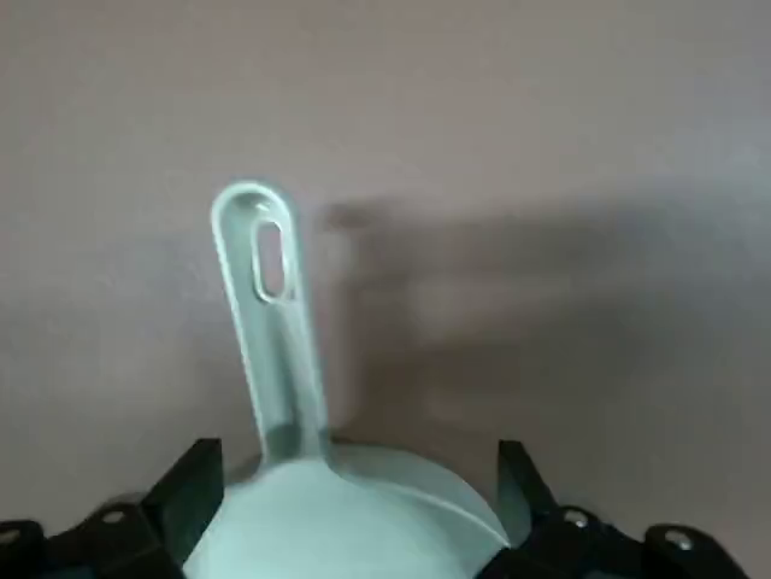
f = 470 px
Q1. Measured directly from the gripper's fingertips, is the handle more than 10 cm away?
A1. No

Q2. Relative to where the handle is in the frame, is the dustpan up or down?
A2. down

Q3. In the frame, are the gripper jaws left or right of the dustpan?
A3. right

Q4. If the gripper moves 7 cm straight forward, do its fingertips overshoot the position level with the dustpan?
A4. Yes

